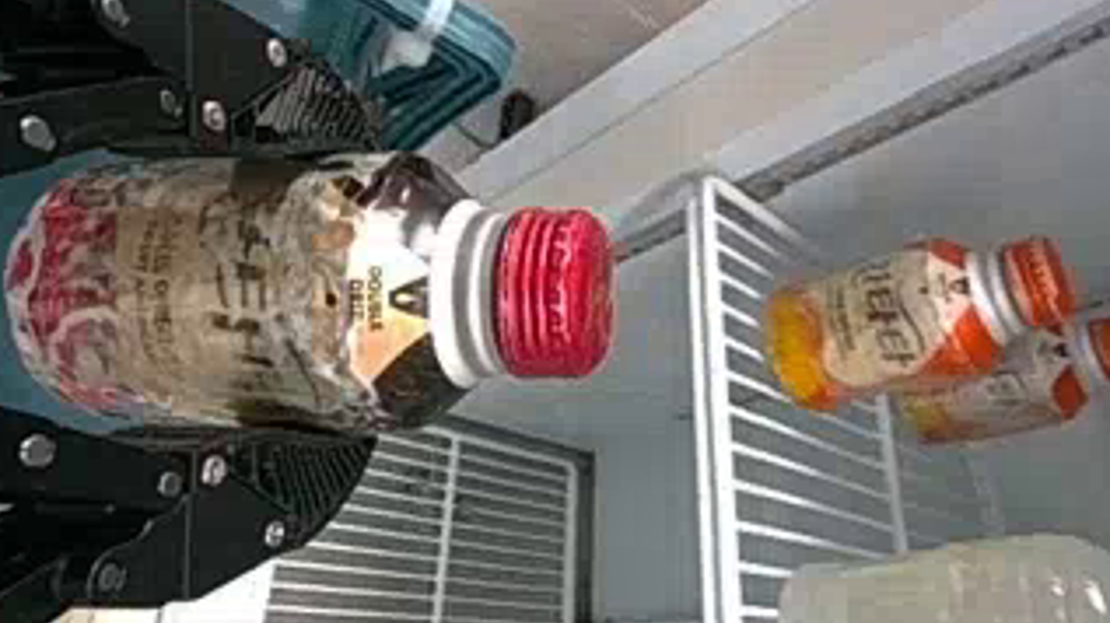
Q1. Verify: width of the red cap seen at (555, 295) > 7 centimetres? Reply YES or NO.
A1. NO

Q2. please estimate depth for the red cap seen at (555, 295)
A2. The camera is 16.2 centimetres from the red cap seen at (555, 295).

